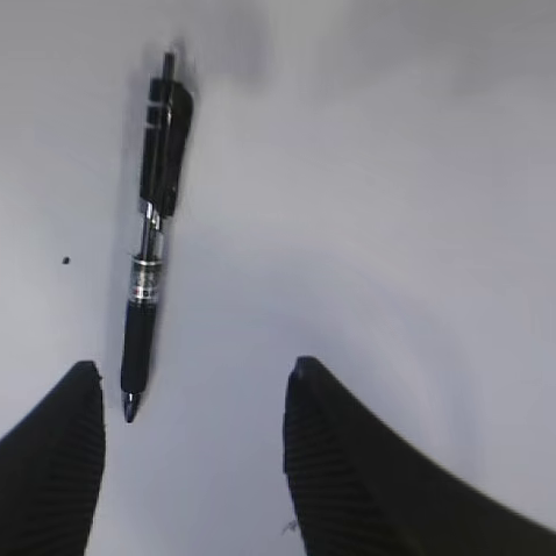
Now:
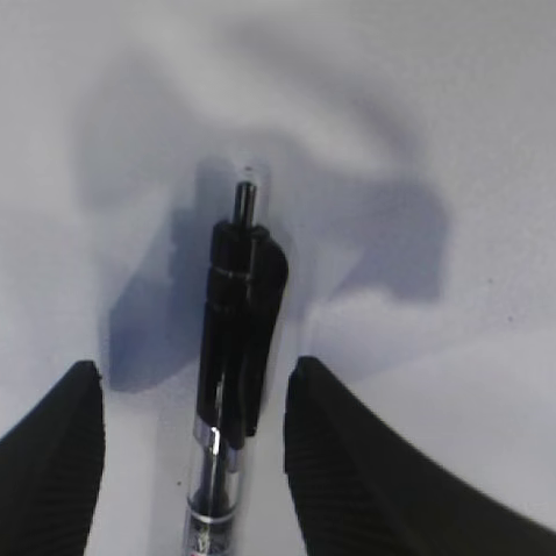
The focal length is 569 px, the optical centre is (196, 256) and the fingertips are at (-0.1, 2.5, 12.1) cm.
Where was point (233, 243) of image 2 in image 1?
[161, 86]
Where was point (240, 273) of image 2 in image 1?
[164, 104]
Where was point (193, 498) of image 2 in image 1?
[135, 252]
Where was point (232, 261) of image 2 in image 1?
[160, 96]
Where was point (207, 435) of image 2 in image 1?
[144, 207]
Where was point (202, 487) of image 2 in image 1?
[141, 247]
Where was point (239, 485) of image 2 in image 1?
[164, 246]
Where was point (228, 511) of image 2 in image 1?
[157, 260]
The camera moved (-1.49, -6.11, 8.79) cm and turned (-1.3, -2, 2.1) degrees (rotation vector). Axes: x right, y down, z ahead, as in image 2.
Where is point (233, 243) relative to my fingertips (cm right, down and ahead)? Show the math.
In image 1: (161, 86)
Lens distortion: small
Without the rotation = (161, 86) rotated by (1.3, 2, -2.1) degrees = (174, 73)
Disparity in y = 73 − 243 = -170 px
Pixels from centre = 73 − 256 = -183 px
Depth = (focal length × move down − pixels from centre × move ahead) ÷ disparity = (569 × (-6.11) − (-183) × 8.79) ÷ (-170) = (-3476.59 − (-1608.57)) ÷ (-170) = -1868.02 ÷ (-170) = 11.0 cm
Right of the camera = (x − centre x) × depth ÷ focal length = (233 − 196) × 11.0 ÷ 569 = 0.7 cm
Down from the camera = (y − centre y) × depth ÷ focal length = (243 − 256) × 11.0 ÷ 569 = -0.3 cm
Offset = (right, down, depth) − fingertips = (0.7, -0.3, 11.0) − (-0.1, 2.5, 12.1) = (0.8, -2.8, -1.1) cm
If I closed now, would that point be between the fingertips? no
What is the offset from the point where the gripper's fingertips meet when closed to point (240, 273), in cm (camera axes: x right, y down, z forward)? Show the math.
In image 1: (164, 104)
Lens distortion: small
Without the rotation = (164, 104) rotated by (1.3, 2, -2.1) degrees = (178, 91)
Disparity in y = 91 − 273 = -182 px
Pixels from centre = 91 − 256 = -165 px
Depth = (focal length × move down − pixels from centre × move ahead) ÷ disparity = (569 × (-6.11) − (-165) × 8.79) ÷ (-182) = (-3476.59 − (-1450.35)) ÷ (-182) = -2026.24 ÷ (-182) = 11.1 cm
Right of the camera = (x − centre x) × depth ÷ focal length = (240 − 196) × 11.1 ÷ 569 = 0.9 cm
Down from the camera = (y − centre y) × depth ÷ focal length = (273 − 256) × 11.1 ÷ 569 = 0.3 cm
Offset = (right, down, depth) − fingertips = (0.9, 0.3, 11.1) − (-0.1, 2.5, 12.1) = (1.0, -2.2, -1.0) cm
If I closed now, would that point be between the fingertips? no
